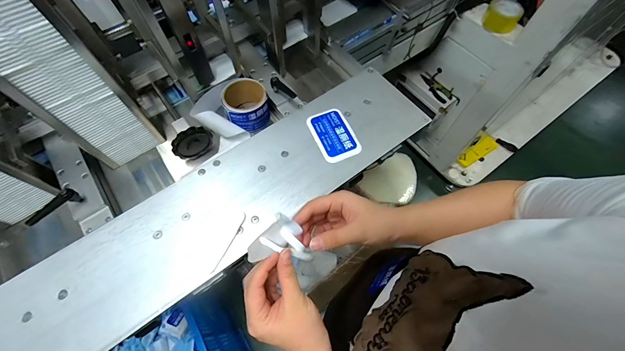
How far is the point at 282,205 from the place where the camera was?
489 millimetres

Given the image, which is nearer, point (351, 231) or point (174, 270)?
point (351, 231)

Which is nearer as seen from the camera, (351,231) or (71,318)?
(351,231)

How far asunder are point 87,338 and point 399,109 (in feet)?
2.092

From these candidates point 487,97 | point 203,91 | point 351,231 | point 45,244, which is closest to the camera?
point 351,231

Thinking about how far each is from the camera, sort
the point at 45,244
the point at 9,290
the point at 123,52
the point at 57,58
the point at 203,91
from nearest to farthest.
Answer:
1. the point at 57,58
2. the point at 9,290
3. the point at 45,244
4. the point at 123,52
5. the point at 203,91

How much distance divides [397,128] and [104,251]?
55.0 centimetres

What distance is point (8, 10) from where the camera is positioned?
1.045ft

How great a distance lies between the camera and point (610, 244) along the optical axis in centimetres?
19.8

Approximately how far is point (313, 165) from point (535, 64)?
766mm

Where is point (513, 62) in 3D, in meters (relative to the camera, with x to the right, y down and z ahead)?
(0.609, -0.344, 0.869)

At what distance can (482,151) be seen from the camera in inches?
55.01

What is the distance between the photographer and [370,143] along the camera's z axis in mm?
542

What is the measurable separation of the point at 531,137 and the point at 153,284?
177.3 centimetres

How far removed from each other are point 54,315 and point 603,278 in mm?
620

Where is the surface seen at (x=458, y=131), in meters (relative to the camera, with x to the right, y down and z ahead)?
(0.630, -0.191, 1.235)

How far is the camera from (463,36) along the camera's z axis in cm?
94.1

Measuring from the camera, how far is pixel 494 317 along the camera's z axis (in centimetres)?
21.2

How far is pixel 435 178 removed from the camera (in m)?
1.485

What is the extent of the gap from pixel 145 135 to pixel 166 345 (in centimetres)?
97.2

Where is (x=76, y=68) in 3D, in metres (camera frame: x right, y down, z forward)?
(-0.329, -0.149, 0.398)

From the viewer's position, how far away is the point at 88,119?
469 mm

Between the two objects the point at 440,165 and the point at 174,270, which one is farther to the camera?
the point at 440,165
